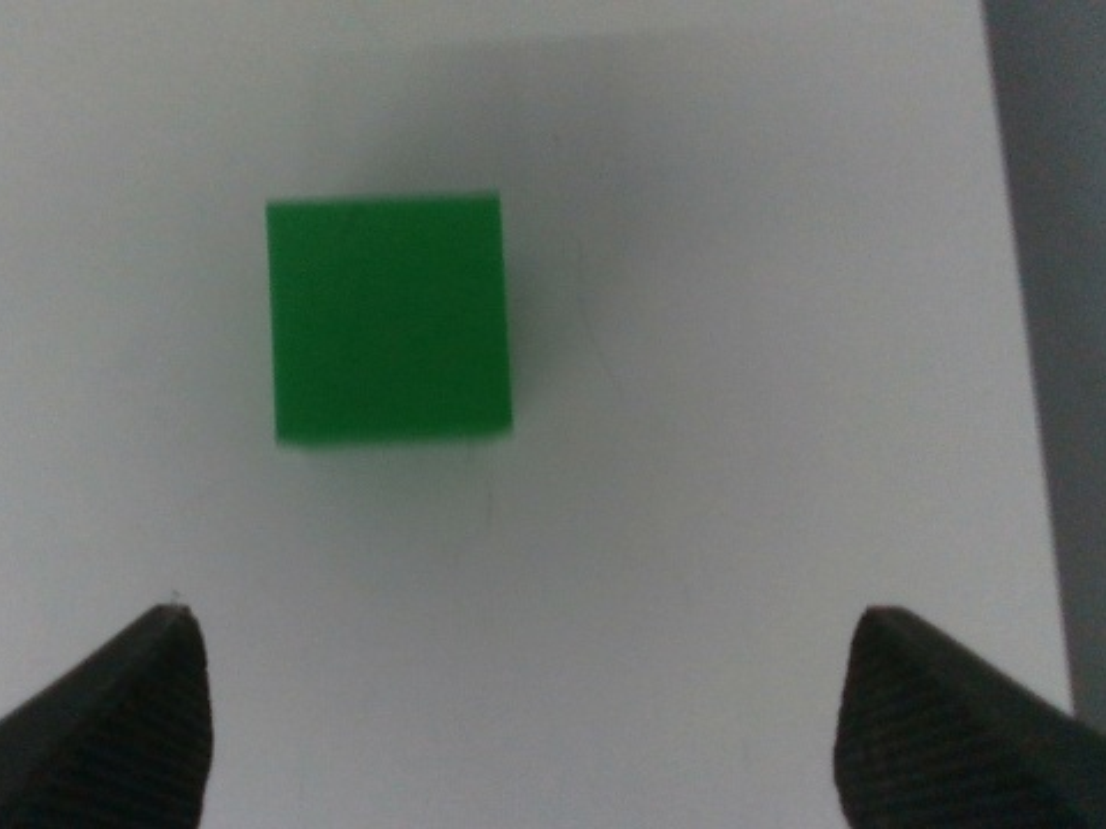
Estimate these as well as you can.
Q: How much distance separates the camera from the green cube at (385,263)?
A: Approximately 0.219m.
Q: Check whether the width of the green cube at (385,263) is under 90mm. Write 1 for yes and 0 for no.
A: 1
